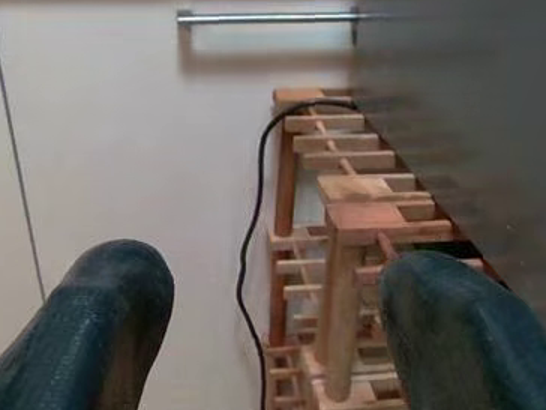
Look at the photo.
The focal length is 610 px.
> How far from the camera would you say the spot at [414, 203] is in metres?
0.469 m
> How far is the spot at [398, 286] located from the spot at [216, 131] in metres?
0.614 m
> What distance is there between the spot at [528, 382] and the spot at [123, 208] in metres?
0.695 m
> Which is the more faraway one, the spot at [123, 208] or the spot at [528, 382]?
the spot at [123, 208]
> I want the one farther from the camera, the spot at [216, 131] or the spot at [398, 286].
the spot at [216, 131]
